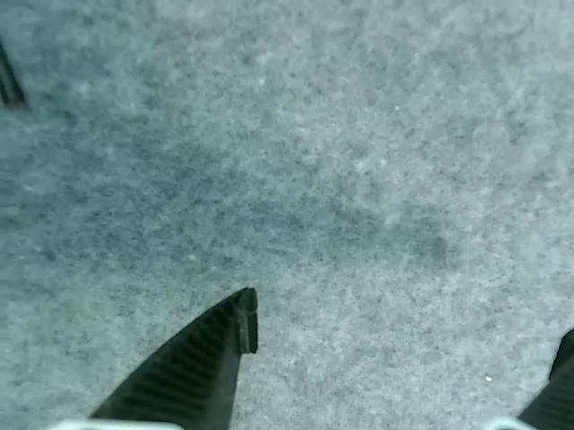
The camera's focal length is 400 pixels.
> How much distance separates the camera from the spot at pixel [408, 177] (m)?
Depth: 0.135 m.
> please estimate depth for the spot at pixel [69, 316]
I need it in m.
0.136 m from the camera.
> How far is the spot at pixel [95, 331] from me, looking through this camera (m)?
Approximately 0.137 m.
> The spot at pixel [408, 177] and the spot at pixel [544, 155]: distance (m)?
It's about 0.047 m.
> Is the gap between the camera and the spot at pixel [544, 155] smaller than 0.2 m? Write 1 for yes and 0 for no.
1
> i need the depth for the spot at pixel [500, 55]
I need it in m.
Close to 0.133 m.
